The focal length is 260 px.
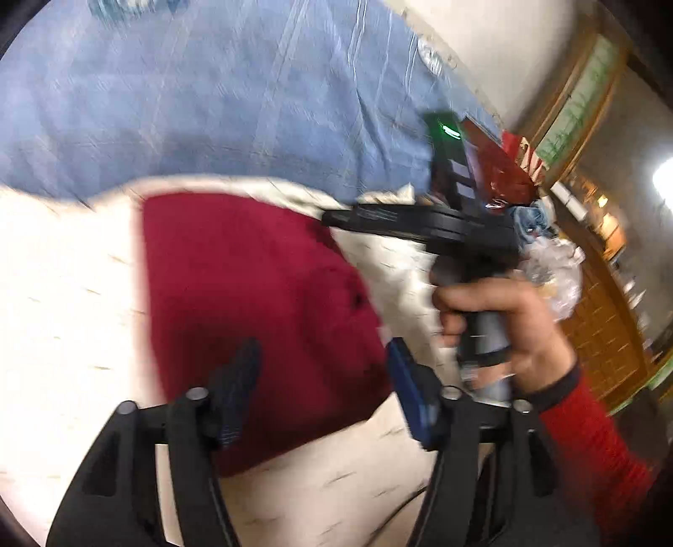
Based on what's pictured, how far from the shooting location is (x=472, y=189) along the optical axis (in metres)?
0.14

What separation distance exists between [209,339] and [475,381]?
0.20 metres

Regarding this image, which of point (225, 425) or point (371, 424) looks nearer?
point (225, 425)

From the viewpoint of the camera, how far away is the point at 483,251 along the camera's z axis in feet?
0.44

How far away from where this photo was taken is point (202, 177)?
29.2 cm

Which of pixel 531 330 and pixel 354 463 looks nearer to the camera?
pixel 531 330

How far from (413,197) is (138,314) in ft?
1.92

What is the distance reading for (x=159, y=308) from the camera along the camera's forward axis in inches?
6.59

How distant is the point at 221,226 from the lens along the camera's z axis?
224 millimetres

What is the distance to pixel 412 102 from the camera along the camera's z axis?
16.70 inches

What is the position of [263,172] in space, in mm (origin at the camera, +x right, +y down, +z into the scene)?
(-87, -148, 344)

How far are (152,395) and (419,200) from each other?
24.56 inches

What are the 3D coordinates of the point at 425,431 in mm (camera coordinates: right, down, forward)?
(32, 50, 67)

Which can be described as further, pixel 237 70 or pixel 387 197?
pixel 387 197

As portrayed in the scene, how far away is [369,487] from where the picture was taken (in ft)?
0.54

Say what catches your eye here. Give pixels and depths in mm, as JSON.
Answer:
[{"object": "red garment", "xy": [260, 294], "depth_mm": 201}]

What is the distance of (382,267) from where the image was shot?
0.37m

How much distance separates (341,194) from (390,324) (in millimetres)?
260
